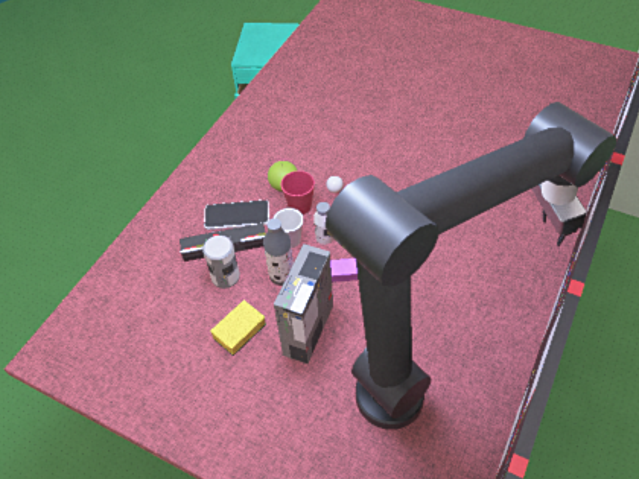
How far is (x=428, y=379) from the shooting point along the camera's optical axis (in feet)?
4.24

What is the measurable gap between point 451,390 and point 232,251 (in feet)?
1.77

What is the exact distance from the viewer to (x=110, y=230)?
274.8 cm

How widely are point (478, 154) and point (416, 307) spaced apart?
506mm

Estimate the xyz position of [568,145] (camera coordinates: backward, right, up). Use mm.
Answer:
(-1106, 402, 153)

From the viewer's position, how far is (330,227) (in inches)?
36.17

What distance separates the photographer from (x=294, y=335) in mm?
1367

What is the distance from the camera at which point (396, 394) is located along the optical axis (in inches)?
49.48

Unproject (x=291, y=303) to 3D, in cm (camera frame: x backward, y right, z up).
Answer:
(-129.9, -5.4, -12.0)

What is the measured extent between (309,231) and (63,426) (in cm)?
118.9

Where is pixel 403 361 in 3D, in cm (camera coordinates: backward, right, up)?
(-119.0, 14.5, -20.9)

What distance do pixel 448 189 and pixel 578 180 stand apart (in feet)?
1.05

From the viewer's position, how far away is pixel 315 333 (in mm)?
1438

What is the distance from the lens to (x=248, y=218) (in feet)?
5.53

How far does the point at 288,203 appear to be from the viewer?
65.57 inches

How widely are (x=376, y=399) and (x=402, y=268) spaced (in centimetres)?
47.4

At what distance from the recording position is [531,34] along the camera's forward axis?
6.855ft
